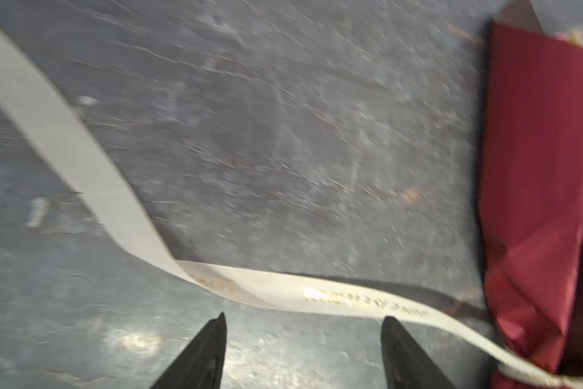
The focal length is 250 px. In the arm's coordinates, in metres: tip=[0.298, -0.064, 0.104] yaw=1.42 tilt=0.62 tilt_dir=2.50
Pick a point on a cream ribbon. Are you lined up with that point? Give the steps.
Cream ribbon: pixel (20, 88)
Going straight down, the gripper lands at: (254, 276)
Offset right in the picture ~ -0.140 m
Offset up in the picture ~ 0.112 m
Picture right, in the arm's axes = (cos(yaw), sin(yaw)) = (cos(1.42), sin(1.42)) = (0.150, 0.989)
Picture up, in the arm's axes = (-sin(yaw), cos(yaw)) = (-0.989, 0.150)
Move = offset right * picture right + offset up * picture up = -0.140 * (0.150, 0.989) + 0.112 * (-0.989, 0.150) = (-0.132, -0.122) m
Goal = tip + move = (0.298, -0.064) + (-0.132, -0.122) = (0.166, -0.186) m
Length of the move = sqrt((-0.132)**2 + (-0.122)**2) = 0.180 m
Lined up (within 0.02 m)? 0.180 >= 0.02, so no
